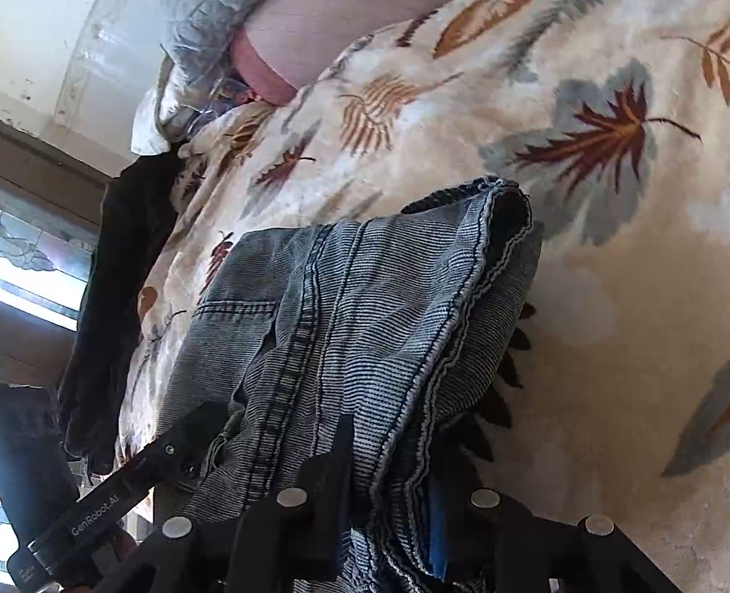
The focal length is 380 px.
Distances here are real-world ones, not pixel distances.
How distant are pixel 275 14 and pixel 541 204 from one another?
23.22 inches

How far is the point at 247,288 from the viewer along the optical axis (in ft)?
0.697

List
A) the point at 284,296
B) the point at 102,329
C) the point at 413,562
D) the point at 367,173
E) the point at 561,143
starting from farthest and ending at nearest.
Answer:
the point at 102,329 → the point at 367,173 → the point at 561,143 → the point at 284,296 → the point at 413,562

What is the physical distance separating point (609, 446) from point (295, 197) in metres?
0.370

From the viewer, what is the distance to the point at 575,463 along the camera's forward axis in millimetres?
136

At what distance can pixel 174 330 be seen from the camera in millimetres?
486

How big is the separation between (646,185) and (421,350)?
166mm

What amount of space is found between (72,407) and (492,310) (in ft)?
2.470

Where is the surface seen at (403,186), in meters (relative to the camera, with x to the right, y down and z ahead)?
(0.029, -0.086, 0.285)

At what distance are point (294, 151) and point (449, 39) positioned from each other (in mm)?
240

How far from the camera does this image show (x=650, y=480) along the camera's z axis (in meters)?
0.109

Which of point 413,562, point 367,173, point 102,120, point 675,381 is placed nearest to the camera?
point 413,562

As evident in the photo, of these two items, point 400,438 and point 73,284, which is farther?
point 73,284

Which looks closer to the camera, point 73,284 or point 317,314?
point 317,314

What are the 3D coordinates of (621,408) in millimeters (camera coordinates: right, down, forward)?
(111, 47, 131)

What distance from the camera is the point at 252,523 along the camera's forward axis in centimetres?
6.6

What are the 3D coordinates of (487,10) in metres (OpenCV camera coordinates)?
(0.135, -0.337, 0.330)

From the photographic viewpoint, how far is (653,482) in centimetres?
10.7

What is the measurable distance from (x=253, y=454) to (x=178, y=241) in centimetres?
57.5

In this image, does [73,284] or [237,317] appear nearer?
[237,317]

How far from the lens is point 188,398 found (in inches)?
7.57

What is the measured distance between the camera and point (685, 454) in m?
0.102

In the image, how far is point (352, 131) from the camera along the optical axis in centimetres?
38.4
